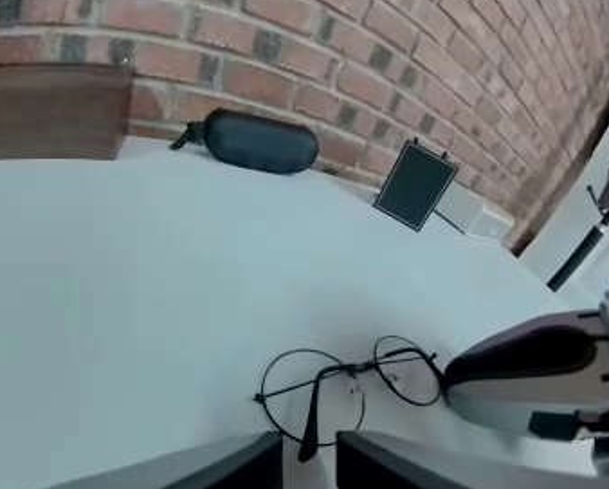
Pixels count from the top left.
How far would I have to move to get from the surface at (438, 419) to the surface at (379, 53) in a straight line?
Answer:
Approximately 21.1 inches
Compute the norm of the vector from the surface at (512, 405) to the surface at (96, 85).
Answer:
Approximately 16.0 inches
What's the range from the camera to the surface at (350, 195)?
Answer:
Approximately 17.7 inches
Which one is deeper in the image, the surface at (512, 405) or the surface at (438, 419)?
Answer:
The surface at (438, 419)
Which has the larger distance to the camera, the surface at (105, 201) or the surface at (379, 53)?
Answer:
The surface at (379, 53)
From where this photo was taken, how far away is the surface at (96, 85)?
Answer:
Approximately 8.7 inches
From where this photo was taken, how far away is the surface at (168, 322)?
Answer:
Approximately 5.3 inches
